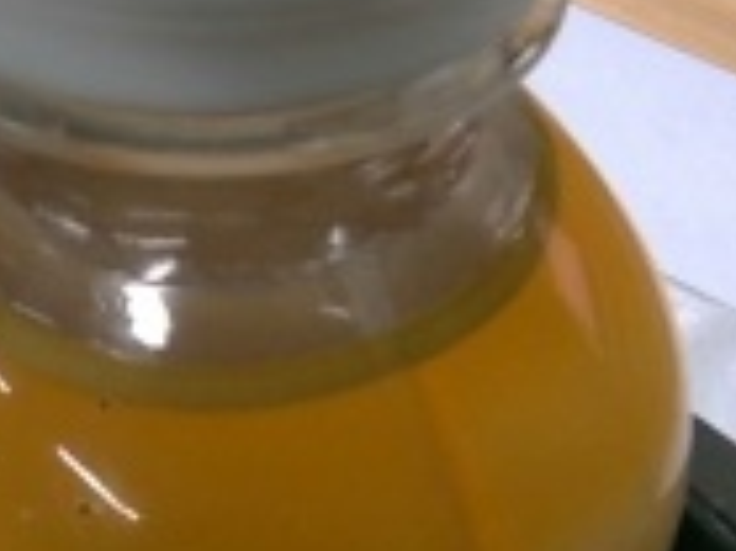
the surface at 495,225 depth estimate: 6.9cm
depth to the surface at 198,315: 6.1cm
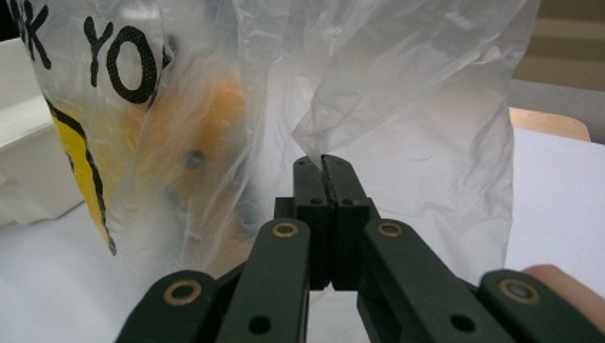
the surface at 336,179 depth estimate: 9.7cm
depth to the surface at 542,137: 32.7cm
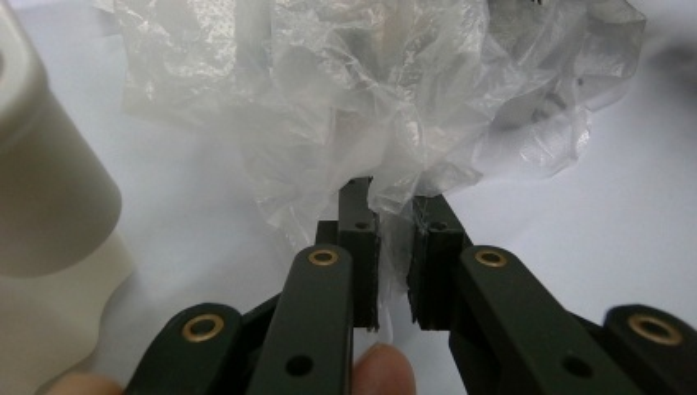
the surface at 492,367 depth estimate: 6.2cm
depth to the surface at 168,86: 12.8cm
